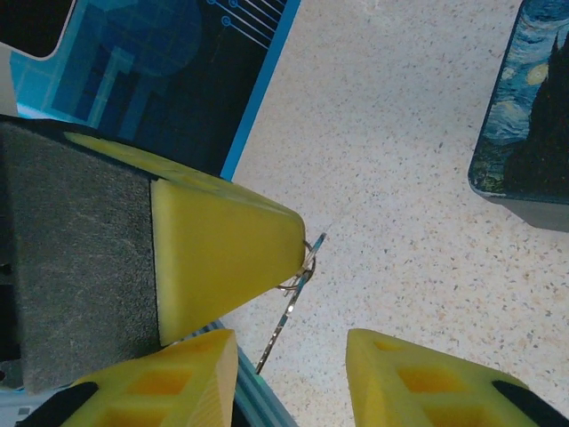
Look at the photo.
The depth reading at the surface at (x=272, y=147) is 547mm.
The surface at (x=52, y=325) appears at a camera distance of 71mm.
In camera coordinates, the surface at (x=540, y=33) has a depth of 186mm.
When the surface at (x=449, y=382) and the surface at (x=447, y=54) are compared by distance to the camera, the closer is the surface at (x=449, y=382).
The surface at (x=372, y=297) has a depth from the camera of 316mm.
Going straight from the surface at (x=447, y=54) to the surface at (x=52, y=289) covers 366mm.
